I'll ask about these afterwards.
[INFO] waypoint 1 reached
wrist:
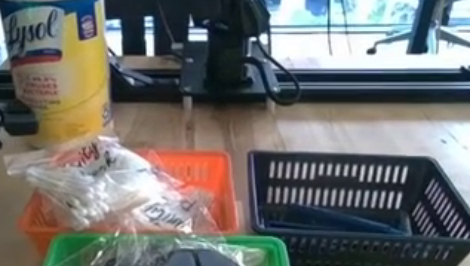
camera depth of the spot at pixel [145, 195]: 0.34 m
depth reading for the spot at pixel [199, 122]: 0.59 m
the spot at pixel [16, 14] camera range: 0.44 m
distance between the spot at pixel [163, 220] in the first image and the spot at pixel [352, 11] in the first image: 3.41 m
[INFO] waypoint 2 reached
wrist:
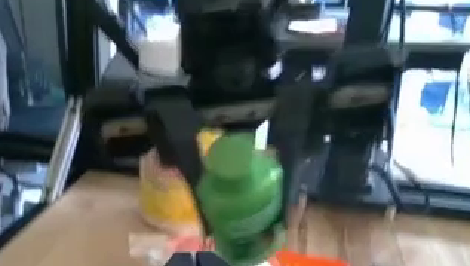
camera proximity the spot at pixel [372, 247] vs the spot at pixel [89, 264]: the spot at pixel [89, 264]
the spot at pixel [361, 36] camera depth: 0.59 m
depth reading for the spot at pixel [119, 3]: 0.65 m
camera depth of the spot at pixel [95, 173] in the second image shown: 0.68 m
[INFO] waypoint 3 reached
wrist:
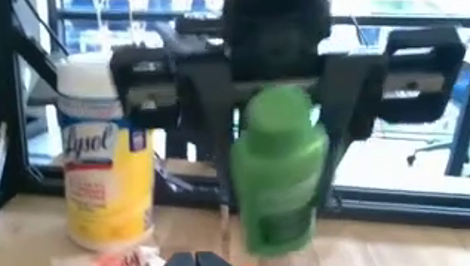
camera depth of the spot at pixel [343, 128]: 0.25 m
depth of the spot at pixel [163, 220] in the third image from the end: 0.32 m
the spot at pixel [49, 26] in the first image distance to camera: 0.45 m
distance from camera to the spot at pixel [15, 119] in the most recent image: 0.63 m
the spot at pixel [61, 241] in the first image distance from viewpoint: 0.30 m
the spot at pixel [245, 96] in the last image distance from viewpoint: 0.28 m
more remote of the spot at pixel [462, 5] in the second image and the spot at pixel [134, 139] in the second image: the spot at pixel [462, 5] in the second image
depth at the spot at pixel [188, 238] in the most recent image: 0.59 m
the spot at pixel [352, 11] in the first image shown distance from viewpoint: 3.51 m
